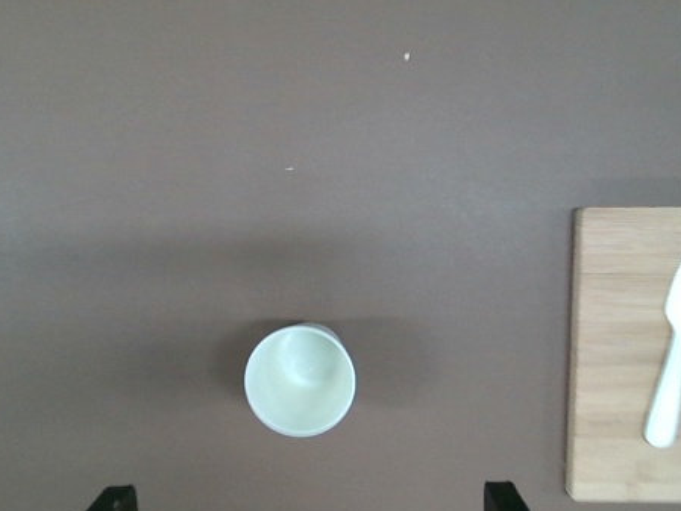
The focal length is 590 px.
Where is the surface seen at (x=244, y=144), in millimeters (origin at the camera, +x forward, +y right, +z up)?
(475, -76, 88)

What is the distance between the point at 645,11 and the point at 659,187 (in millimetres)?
137

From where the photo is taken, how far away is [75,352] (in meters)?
0.488

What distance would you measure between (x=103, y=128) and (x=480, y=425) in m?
0.391

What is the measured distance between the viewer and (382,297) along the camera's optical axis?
0.476 metres

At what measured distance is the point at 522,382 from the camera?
474mm

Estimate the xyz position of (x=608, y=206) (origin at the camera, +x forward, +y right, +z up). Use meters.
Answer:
(0.464, 0.214, 0.038)

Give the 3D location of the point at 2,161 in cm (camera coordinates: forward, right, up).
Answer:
(48.3, -27.6, 7.7)

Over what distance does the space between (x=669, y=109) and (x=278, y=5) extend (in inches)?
12.54

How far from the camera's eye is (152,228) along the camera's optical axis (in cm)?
48.1

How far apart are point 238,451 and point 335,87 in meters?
0.309

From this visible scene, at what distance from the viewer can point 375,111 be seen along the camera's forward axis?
1.540 ft

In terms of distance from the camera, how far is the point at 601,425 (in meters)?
0.460

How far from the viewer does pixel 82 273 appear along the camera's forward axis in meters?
0.485

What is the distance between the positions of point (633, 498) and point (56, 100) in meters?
0.567

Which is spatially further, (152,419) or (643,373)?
(152,419)

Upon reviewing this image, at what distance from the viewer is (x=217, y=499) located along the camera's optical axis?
0.489 metres

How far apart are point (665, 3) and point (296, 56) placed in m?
0.289

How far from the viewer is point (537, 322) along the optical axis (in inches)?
18.56
